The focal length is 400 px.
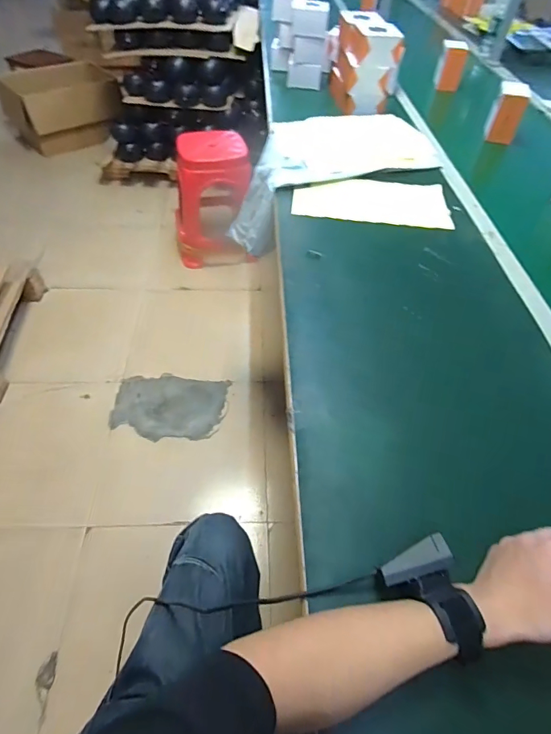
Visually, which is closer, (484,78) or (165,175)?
(484,78)

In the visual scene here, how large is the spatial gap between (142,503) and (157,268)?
3.287 feet

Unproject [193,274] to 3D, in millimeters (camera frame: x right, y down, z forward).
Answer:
(-348, -392, 1714)

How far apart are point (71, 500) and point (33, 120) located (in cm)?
195.1

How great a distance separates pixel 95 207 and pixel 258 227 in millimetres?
1411

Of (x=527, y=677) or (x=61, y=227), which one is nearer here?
(x=527, y=677)

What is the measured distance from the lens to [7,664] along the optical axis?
35.09 inches

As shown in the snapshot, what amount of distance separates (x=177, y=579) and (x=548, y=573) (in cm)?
43.8

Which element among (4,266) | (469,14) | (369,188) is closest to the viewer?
(369,188)

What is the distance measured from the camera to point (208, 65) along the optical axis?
177.7 cm

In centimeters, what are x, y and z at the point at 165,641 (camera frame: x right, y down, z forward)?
(-13.5, 33.6, 49.5)

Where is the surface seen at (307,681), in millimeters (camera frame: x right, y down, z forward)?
(23, 227, 292)

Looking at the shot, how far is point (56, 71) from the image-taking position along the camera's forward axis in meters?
2.025

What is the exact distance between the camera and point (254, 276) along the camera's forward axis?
1.667 metres

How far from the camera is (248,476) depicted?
117.2cm

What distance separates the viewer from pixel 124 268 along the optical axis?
5.658 feet

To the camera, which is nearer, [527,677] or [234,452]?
[527,677]

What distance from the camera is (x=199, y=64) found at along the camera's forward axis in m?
1.765

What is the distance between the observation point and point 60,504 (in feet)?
3.619

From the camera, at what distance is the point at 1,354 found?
1374 mm

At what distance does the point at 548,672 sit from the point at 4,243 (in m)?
2.058

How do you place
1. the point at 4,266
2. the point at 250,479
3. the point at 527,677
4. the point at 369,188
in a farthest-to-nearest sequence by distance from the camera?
the point at 4,266
the point at 250,479
the point at 369,188
the point at 527,677

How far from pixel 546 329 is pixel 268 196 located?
56.2 centimetres
